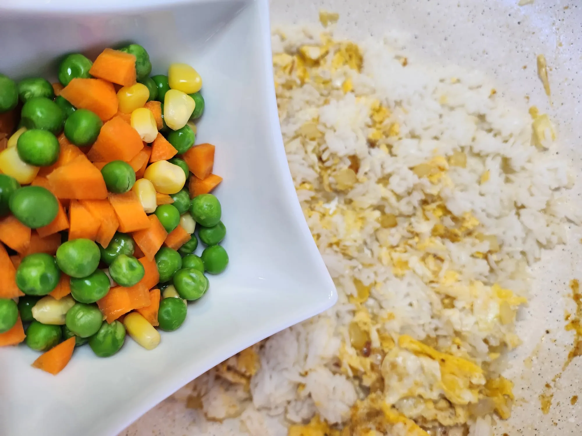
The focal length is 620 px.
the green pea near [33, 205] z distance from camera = 0.132 metres.
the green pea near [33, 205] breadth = 0.009 metres.
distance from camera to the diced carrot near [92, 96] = 0.143 metres.
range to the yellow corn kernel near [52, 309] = 0.143 metres.
